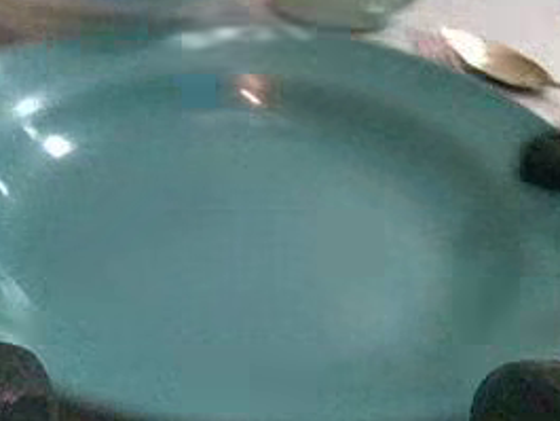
depth reading for the spot at pixel x=125, y=214: 29.1 cm
d(the spot at pixel x=273, y=212, the spot at pixel x=72, y=415): 11.4 cm
the spot at pixel x=26, y=381 depth (from camera): 9.1 cm
measured depth of the spot at pixel x=201, y=123: 35.0 cm
